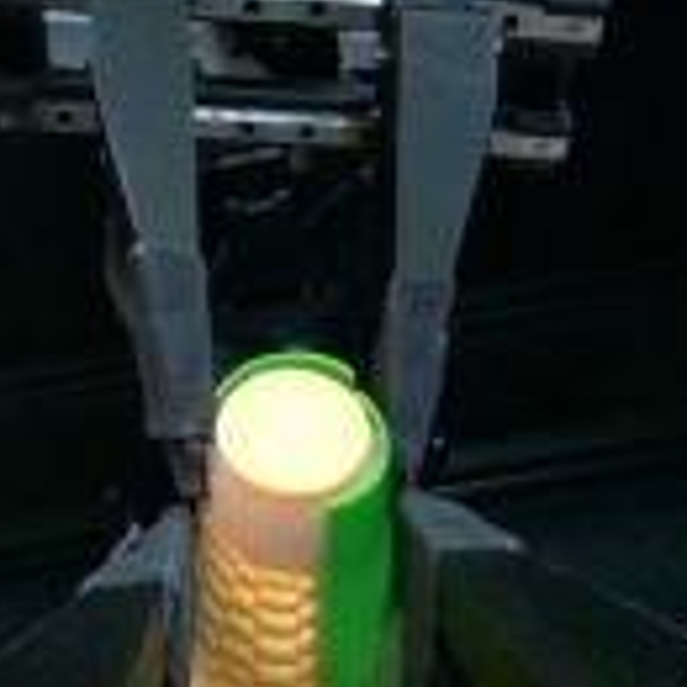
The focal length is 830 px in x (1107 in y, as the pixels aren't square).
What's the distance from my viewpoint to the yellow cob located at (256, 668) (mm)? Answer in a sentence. The distance between the lens and the yellow cob located at (256, 668) is 124 mm.
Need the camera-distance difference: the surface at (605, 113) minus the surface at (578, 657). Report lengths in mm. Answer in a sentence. The depth of the surface at (605, 113) exceeds that of the surface at (578, 657) by 557 mm.
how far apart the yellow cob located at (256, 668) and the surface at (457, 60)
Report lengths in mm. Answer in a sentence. The 3D distance between the yellow cob located at (256, 668) and the surface at (457, 60) comes to 110 mm.
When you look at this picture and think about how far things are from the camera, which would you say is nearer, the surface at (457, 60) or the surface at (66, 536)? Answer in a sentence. In the comparison between the surface at (457, 60) and the surface at (66, 536), the closer to the camera is the surface at (457, 60).
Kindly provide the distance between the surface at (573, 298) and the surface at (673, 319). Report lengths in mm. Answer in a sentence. The estimated distance from the surface at (673, 319) to the surface at (573, 298) is 71 mm.
